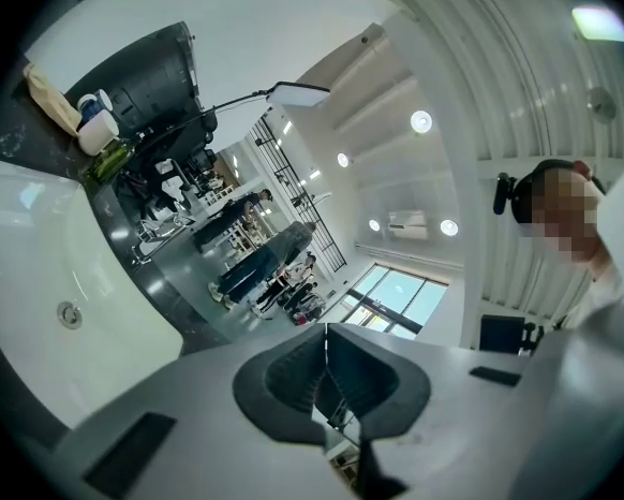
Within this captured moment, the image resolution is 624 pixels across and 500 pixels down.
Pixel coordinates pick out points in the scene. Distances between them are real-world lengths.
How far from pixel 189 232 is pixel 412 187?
6292 millimetres

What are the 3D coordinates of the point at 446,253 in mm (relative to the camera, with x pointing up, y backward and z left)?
(-175, -4553, -4645)

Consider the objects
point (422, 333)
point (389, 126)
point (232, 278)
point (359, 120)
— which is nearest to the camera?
point (232, 278)

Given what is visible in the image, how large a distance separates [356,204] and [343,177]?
4.720ft

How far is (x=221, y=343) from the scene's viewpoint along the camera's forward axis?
0.425 metres

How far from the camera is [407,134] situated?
12.364 ft

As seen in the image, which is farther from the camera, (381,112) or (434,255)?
(434,255)

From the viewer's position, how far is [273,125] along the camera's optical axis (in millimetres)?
5679

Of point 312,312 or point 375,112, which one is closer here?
point 375,112

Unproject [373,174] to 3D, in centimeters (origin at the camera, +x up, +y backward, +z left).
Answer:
(302.6, -577.5, -243.7)

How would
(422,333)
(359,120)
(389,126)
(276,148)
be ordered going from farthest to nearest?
1. (276,148)
2. (359,120)
3. (389,126)
4. (422,333)

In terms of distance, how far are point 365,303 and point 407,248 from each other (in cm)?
274.0

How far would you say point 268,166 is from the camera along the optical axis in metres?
5.540

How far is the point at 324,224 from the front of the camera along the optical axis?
6.876 m

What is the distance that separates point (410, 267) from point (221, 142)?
696.3cm

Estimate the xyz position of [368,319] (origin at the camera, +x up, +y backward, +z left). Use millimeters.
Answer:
(-2486, -5319, -1969)

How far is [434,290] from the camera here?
452.3cm

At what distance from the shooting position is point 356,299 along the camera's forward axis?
6.134 meters

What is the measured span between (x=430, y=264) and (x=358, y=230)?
3.747m

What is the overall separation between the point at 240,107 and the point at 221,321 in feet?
11.178

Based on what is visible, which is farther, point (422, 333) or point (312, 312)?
point (312, 312)

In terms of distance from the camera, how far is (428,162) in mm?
3772

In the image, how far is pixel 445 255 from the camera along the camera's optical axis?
14.880 feet
